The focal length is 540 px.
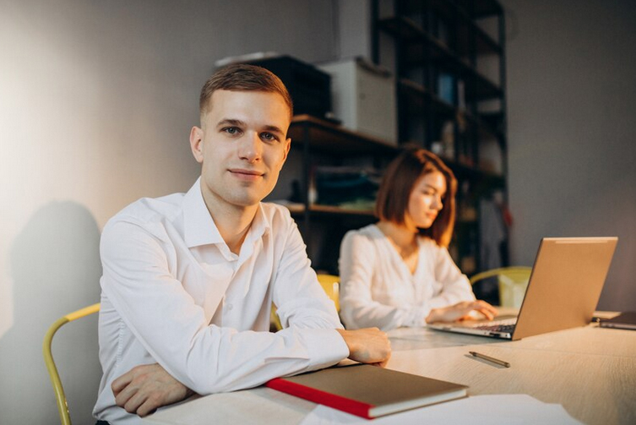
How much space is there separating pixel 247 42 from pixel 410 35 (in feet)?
4.70

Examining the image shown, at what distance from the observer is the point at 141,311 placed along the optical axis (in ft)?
3.62

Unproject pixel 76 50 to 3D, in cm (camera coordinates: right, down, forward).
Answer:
(-83, -56, 188)

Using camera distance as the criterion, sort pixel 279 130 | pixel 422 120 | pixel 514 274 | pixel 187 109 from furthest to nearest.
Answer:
pixel 422 120 > pixel 514 274 > pixel 187 109 > pixel 279 130

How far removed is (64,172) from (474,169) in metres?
3.35

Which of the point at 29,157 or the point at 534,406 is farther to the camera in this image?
the point at 29,157

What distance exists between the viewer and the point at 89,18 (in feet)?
6.32

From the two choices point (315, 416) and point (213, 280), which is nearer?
point (315, 416)

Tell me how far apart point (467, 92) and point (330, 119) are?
2441 mm

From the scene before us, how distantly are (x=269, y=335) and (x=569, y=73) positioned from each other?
15.7 ft

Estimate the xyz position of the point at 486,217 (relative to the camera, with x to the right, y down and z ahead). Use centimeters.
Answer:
(148, 4, 477)

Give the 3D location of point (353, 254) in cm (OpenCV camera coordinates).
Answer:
(14, 17, 218)

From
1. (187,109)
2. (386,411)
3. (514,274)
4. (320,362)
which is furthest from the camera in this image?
(514,274)

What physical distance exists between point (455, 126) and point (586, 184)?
5.04ft

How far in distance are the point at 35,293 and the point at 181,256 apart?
76 centimetres

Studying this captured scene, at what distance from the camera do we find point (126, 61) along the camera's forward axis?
2.07 meters

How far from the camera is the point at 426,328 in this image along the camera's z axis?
1757 millimetres

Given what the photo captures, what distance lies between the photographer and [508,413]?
852 millimetres

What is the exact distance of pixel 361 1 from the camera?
3.54 meters

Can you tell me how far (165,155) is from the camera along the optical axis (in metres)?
2.26

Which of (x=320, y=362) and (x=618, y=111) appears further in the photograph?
(x=618, y=111)

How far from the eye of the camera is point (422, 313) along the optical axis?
180cm

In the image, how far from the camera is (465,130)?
4578 millimetres
